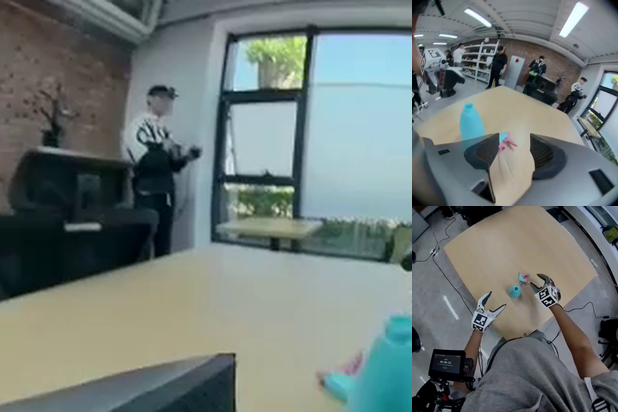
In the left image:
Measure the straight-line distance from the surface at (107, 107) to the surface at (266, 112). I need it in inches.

It comes to 64.4 in.

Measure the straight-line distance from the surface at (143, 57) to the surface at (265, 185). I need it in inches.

It comes to 79.0 in.

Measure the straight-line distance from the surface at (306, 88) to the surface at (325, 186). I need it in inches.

It comes to 38.1 in.

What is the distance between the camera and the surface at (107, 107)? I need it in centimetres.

It's roughly 316.9 cm from the lens.

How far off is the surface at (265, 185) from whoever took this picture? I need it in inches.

Approximately 114.4 in.

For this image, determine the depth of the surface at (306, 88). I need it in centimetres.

Approximately 252.6 cm.

